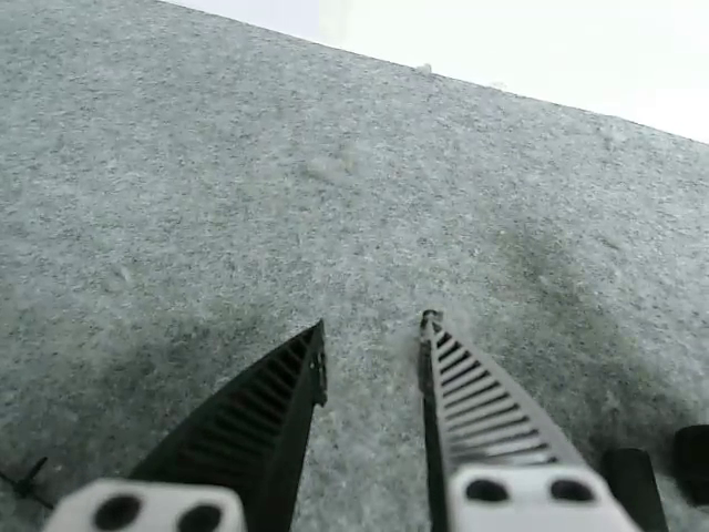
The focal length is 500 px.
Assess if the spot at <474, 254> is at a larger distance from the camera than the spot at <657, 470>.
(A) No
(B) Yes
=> B
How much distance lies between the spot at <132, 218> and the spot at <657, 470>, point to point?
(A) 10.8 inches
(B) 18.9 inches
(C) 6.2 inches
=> A
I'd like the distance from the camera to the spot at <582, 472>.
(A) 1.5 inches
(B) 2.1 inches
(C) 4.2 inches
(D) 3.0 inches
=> D
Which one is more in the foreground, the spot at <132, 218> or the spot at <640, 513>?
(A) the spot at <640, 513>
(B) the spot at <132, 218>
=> A
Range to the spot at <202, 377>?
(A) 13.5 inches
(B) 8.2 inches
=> B
